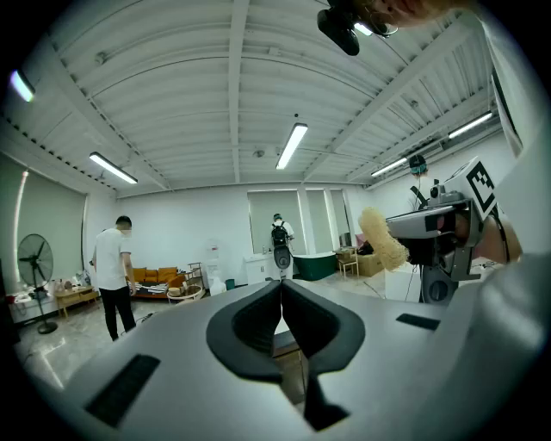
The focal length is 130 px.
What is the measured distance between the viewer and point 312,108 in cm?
150.4

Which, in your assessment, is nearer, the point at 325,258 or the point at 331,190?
the point at 325,258

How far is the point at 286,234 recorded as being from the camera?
2.56 meters

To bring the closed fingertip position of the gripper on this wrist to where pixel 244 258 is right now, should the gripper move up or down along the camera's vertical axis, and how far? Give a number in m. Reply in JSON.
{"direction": "down", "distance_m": 0.977}

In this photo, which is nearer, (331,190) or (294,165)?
(294,165)

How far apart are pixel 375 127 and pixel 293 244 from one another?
346.2 cm

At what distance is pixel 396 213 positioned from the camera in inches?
153.69

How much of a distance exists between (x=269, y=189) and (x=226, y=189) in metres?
1.22

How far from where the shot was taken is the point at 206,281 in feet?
9.02

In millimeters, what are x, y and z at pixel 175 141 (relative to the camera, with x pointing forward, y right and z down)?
(1580, -1616, -1216)

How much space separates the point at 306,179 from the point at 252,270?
9.341 feet

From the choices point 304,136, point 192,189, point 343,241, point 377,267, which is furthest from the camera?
point 343,241

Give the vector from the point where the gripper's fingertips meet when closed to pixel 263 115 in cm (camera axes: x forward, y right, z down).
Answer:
(146.0, -20.2, -151.1)

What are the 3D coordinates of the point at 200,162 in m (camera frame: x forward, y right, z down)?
(2.306, -1.556, -1.131)

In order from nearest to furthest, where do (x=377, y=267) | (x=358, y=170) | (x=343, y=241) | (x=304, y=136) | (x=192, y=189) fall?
1. (x=304, y=136)
2. (x=377, y=267)
3. (x=192, y=189)
4. (x=358, y=170)
5. (x=343, y=241)

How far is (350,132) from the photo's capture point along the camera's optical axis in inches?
72.52

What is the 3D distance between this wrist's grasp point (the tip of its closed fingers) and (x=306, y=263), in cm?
303.1

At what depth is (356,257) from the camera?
2534mm

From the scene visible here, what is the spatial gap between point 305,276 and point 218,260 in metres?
2.11

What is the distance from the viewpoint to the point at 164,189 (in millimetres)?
2625

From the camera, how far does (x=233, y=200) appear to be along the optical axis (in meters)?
3.34

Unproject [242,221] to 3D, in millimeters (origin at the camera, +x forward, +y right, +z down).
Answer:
(3314, -892, 104)

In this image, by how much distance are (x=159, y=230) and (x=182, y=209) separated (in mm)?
803

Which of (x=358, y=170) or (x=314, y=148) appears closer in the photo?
(x=314, y=148)

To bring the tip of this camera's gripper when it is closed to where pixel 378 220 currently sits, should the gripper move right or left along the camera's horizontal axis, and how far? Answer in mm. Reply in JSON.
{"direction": "right", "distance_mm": 129}

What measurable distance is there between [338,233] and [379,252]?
457.6cm

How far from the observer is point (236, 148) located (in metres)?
1.93
